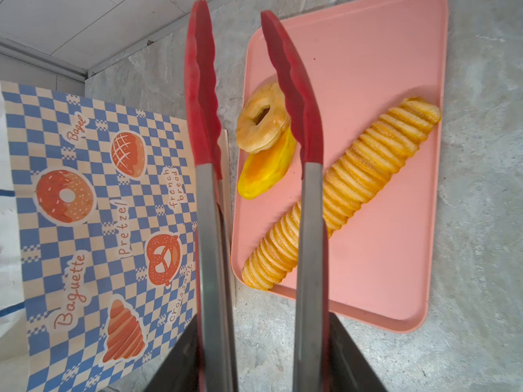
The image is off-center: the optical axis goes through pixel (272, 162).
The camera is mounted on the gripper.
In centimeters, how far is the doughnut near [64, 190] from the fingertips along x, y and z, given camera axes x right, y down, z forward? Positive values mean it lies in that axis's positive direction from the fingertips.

(-17.7, -4.0, 13.1)

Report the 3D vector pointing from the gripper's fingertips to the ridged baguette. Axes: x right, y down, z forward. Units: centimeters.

(12.8, -7.5, 19.9)

